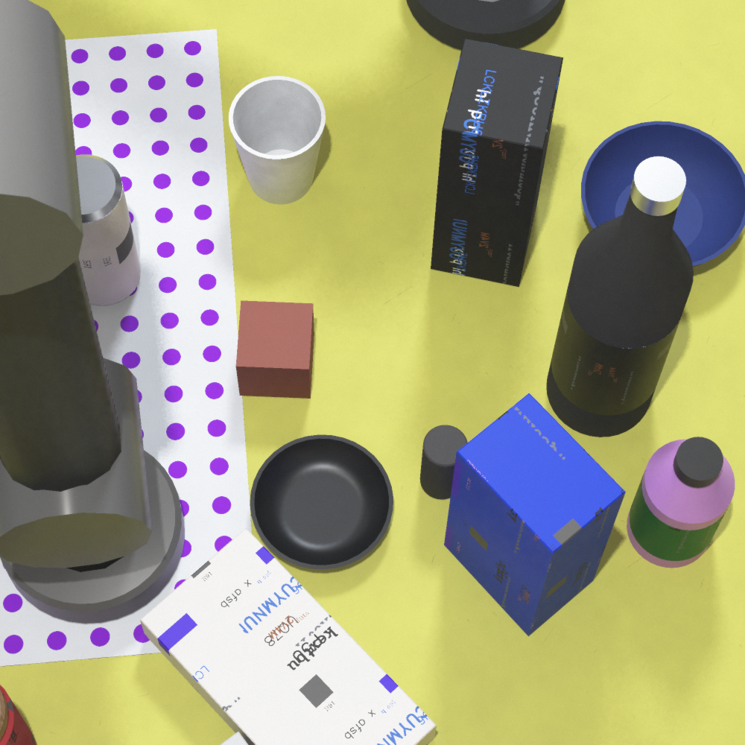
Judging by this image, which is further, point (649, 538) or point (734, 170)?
point (734, 170)

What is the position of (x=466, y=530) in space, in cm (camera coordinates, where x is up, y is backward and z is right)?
(-10.4, -127.4, 6.2)

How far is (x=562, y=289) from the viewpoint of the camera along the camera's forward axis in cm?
142.5

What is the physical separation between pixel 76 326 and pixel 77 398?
2.81 inches

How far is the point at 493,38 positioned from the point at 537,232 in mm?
160

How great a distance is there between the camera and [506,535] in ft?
3.97

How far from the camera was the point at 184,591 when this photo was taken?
1.29m

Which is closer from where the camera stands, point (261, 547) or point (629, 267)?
point (629, 267)

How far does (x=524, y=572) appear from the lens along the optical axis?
1.23m

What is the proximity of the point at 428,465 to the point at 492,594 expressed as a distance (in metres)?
0.10

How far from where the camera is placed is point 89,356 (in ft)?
3.42

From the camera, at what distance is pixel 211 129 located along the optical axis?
1477mm

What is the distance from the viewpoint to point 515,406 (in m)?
1.20

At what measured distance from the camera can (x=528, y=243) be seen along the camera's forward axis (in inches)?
56.71

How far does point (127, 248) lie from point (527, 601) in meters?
0.38

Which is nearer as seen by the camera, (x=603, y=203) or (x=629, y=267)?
(x=629, y=267)

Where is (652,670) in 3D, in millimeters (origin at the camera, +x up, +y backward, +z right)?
(-202, -1308, 189)

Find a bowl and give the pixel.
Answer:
(704, 193)

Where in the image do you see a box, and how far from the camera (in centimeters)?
[492,160], 127.1 centimeters
